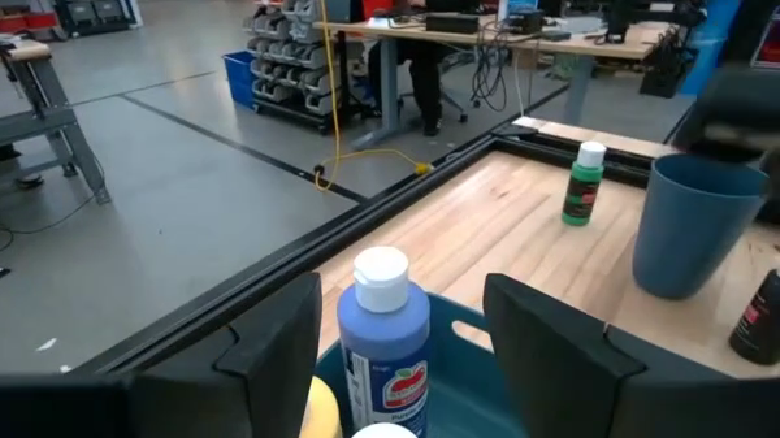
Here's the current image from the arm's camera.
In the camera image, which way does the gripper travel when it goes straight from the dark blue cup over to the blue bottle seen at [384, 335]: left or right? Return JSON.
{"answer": "left"}
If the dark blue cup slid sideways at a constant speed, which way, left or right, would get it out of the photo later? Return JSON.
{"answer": "left"}
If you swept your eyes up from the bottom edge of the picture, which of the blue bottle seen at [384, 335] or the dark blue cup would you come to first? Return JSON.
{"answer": "the blue bottle"}
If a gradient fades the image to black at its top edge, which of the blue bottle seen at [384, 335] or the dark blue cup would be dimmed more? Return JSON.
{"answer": "the dark blue cup"}
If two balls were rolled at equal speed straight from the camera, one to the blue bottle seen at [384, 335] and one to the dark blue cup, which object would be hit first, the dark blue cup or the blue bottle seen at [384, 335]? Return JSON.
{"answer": "the blue bottle"}
